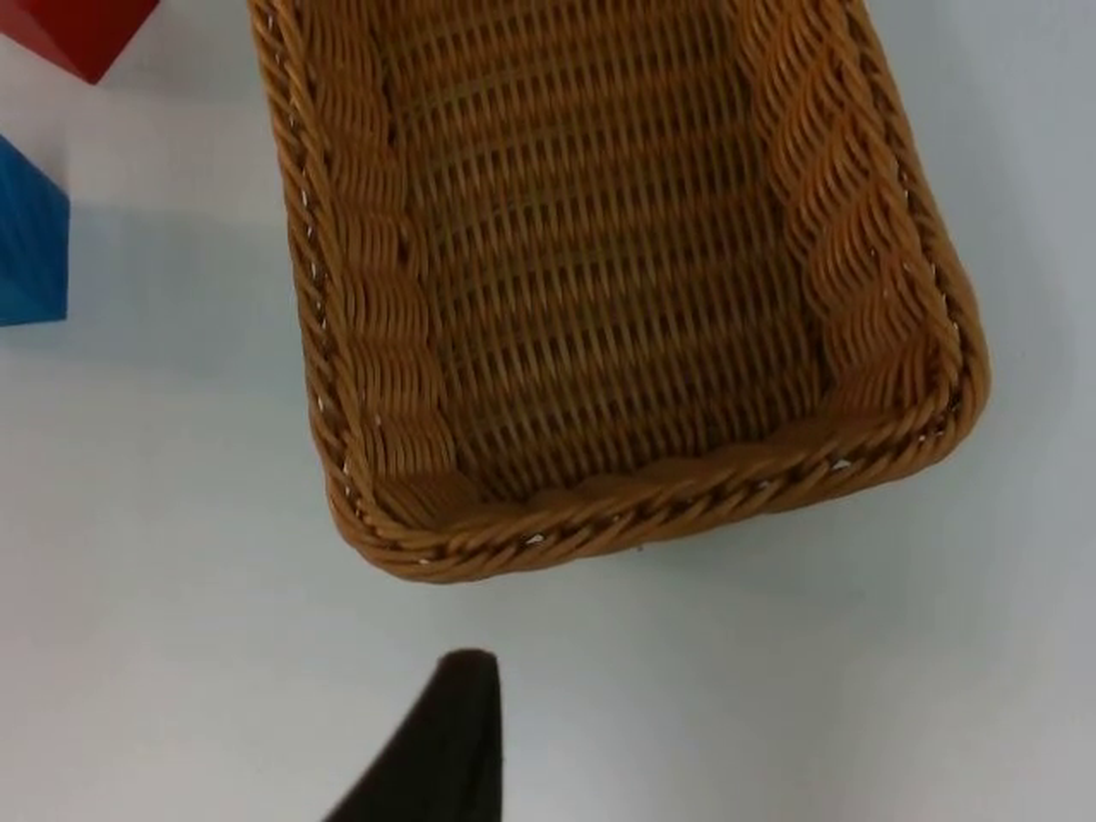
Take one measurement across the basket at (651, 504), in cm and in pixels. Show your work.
Real size ~ 19.0 cm
Opposite edges: (298, 300), (936, 205)
Size in pixels = sqrt((936 - 298)**2 + (300 - 205)**2) = 645 px
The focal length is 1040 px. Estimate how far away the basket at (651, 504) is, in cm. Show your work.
Distance from the camera = focal length * real size / size in pixels = 1040 * 19.0 / 645 = 30.6 cm
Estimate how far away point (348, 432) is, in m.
0.30
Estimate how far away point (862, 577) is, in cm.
34.5
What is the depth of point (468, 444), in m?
0.35
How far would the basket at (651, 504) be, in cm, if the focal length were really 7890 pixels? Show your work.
Distance from the camera = focal length * real size / size in pixels = 7890 * 19.0 / 645 = 232.4 cm
